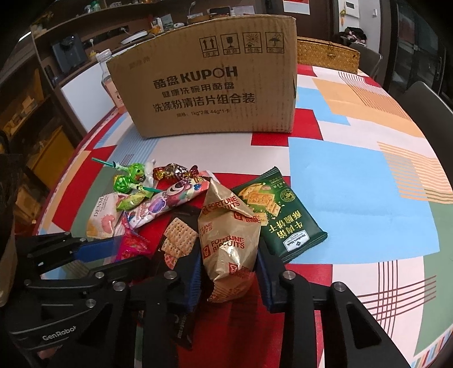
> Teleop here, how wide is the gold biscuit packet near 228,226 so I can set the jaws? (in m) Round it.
It's about 0.03m across.
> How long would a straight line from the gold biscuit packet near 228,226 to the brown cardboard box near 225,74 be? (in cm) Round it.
My estimate is 15cm.
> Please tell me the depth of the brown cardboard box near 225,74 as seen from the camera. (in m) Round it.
0.15m or so.
